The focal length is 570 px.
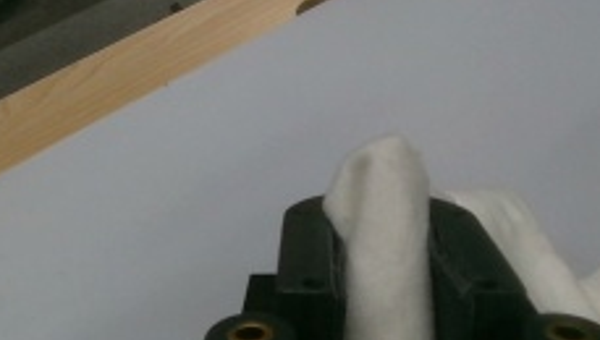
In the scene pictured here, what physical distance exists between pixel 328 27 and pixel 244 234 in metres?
0.179

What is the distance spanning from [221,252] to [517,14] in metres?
0.265

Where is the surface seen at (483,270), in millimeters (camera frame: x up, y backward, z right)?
(-15, -81, 27)

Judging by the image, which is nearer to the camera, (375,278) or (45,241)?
(375,278)

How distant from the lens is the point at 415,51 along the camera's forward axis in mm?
383

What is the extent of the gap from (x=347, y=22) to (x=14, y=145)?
9.53 inches

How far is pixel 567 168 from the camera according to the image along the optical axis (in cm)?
30.7

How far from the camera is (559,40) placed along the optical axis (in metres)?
0.376

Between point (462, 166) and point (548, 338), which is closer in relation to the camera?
point (548, 338)

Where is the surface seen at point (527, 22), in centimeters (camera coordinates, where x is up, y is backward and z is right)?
(10.0, -39.1, 15.6)

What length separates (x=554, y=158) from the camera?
31.3 cm

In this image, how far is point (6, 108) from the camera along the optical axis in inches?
16.22

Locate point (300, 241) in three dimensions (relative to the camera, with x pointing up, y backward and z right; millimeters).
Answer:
(-12, -94, 0)

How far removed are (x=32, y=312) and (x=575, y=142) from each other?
304 mm

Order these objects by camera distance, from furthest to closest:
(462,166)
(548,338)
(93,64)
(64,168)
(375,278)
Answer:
1. (93,64)
2. (64,168)
3. (462,166)
4. (375,278)
5. (548,338)

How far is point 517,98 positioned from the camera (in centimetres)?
34.5

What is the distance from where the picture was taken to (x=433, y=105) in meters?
0.348

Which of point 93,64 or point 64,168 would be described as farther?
point 93,64

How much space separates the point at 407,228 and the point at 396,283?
0.012 m

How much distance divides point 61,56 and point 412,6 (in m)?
1.228

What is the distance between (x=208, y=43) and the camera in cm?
44.1

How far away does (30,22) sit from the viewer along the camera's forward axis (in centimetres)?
154.2

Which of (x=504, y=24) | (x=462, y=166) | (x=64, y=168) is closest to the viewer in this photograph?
(x=462, y=166)
